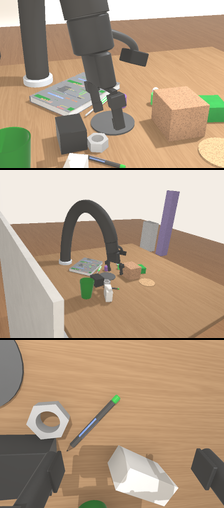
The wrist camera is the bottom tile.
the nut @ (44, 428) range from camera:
171 millimeters
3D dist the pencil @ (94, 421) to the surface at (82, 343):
90 millimeters
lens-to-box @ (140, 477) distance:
166 millimeters
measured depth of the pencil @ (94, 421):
185 millimeters
